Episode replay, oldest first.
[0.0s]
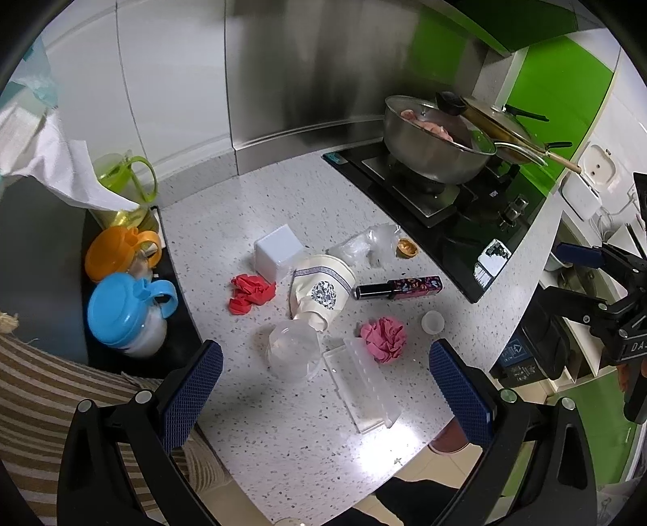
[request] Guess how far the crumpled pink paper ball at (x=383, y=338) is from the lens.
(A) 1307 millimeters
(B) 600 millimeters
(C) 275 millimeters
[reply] C
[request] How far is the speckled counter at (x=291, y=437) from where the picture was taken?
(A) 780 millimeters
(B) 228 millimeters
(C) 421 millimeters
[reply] B
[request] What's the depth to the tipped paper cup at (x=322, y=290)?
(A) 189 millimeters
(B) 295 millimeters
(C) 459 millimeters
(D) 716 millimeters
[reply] B
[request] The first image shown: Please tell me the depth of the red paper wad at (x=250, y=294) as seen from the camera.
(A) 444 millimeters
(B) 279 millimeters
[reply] B
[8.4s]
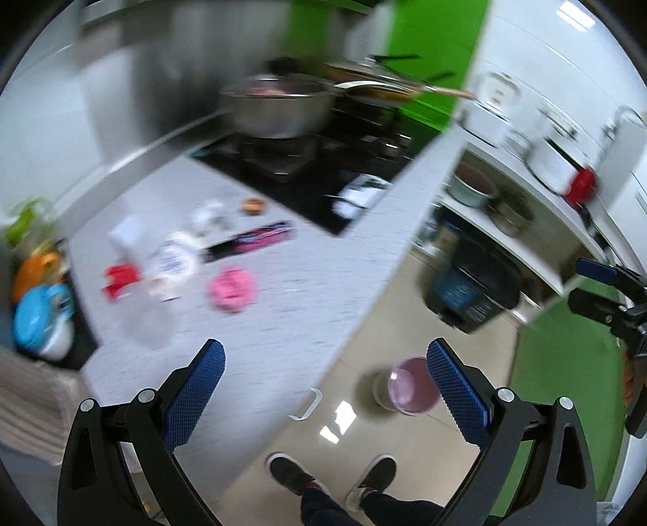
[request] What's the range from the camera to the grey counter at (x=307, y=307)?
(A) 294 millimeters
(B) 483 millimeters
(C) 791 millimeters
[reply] A
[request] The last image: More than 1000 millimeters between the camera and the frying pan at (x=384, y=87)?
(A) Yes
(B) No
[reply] B
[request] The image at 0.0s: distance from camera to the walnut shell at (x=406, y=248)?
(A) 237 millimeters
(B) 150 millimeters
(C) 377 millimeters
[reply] C
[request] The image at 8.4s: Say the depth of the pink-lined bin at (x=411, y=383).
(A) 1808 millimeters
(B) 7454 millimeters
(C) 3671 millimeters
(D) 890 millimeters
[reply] D
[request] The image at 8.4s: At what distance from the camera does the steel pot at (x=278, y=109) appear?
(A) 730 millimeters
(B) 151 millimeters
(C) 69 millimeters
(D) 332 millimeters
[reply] D
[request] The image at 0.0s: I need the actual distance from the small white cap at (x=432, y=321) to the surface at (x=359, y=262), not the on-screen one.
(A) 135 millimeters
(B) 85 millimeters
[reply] A
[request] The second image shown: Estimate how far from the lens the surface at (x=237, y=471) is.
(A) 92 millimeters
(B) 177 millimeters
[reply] B
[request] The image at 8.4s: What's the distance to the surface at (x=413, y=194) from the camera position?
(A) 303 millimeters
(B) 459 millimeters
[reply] B
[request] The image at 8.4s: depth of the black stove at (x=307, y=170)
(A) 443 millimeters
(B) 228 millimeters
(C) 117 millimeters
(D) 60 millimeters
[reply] A
